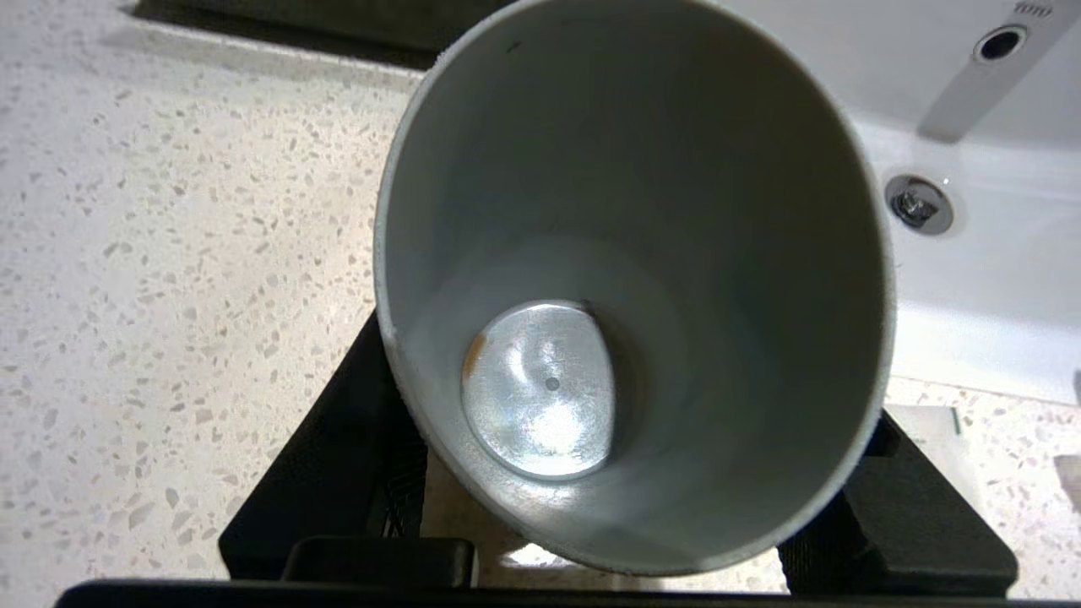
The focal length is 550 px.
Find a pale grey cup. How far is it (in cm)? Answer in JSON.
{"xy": [628, 182], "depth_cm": 12.6}
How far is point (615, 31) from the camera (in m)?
0.093
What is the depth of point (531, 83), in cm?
9.8
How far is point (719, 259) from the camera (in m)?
0.120
